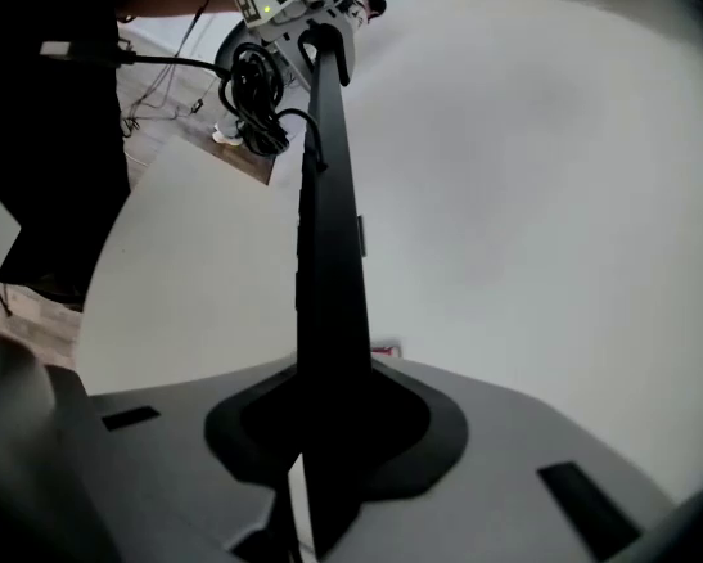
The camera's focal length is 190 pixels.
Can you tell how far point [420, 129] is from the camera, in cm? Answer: Its depth is about 53.7 centimeters.
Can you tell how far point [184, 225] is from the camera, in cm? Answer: Its depth is about 35.7 centimeters.
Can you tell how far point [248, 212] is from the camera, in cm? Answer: Its depth is about 50.5 centimeters.
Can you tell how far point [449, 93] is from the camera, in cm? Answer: Its depth is about 47.9 centimeters.
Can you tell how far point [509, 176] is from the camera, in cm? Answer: Its depth is about 35.6 centimeters.
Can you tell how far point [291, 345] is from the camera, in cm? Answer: Its depth is about 53.7 centimeters.
